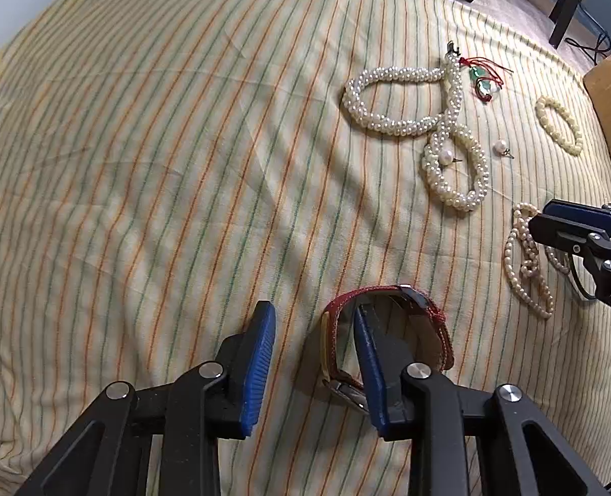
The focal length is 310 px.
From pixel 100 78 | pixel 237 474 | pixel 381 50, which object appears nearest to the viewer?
pixel 237 474

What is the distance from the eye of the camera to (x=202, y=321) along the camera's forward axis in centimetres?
12.6

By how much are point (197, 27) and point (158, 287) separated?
15.8 centimetres

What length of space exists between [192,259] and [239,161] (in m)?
0.050

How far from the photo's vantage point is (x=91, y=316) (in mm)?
117

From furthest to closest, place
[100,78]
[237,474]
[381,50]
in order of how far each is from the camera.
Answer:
[381,50], [100,78], [237,474]

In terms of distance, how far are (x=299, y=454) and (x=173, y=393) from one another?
0.085 meters

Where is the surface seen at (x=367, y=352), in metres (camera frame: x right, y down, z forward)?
(0.018, 0.031, 0.087)

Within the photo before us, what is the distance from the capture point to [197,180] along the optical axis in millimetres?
136

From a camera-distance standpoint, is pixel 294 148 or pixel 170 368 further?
pixel 294 148

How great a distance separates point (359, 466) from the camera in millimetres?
123

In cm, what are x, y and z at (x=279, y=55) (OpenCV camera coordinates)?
(-1.5, -11.1, 15.6)

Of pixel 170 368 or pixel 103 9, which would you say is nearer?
pixel 170 368

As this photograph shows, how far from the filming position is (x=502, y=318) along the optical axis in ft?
0.483

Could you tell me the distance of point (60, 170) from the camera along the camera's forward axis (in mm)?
127

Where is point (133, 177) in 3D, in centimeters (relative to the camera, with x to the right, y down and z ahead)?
(-8.4, -3.3, 13.2)

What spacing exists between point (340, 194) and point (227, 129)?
0.211 ft

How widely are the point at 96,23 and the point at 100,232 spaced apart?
0.540ft

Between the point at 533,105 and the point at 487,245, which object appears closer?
the point at 487,245

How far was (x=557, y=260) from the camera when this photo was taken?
0.524 ft

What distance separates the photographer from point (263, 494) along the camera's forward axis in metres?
0.113

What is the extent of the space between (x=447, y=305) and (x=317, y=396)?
7.7 cm

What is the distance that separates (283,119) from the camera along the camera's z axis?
148mm
